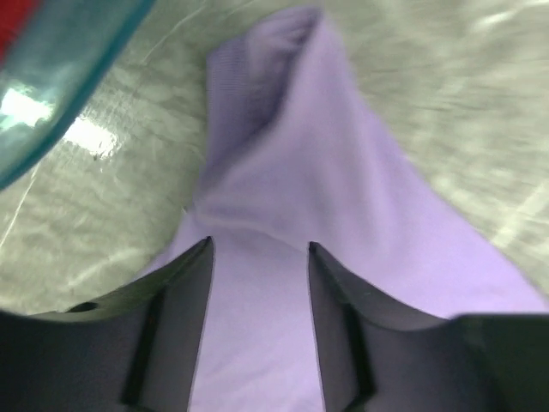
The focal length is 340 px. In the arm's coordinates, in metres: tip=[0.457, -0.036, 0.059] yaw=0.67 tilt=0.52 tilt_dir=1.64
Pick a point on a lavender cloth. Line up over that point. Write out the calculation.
Lavender cloth: pixel (304, 167)
Where the gripper would land: (242, 212)
Offset right in the picture ≈ 0.035 m
Offset up in the picture ≈ 0.022 m
Picture right, in the arm's axes = (cos(yaw), sin(yaw)) = (cos(0.67), sin(0.67)) = (0.784, 0.621)
Picture up, in the arm's axes = (-sin(yaw), cos(yaw)) = (-0.621, 0.784)
Move = offset right × picture right + offset up × picture up = 0.035 × (0.784, 0.621) + 0.022 × (-0.621, 0.784) = (0.014, 0.039) m
New position = tip + move = (0.457, -0.036) + (0.014, 0.039) = (0.471, 0.003) m
Distance to move = √(0.014² + 0.039²) = 0.041 m
Lined up to begin with (within 0.02 m)? 0.041 ≥ 0.02, so no
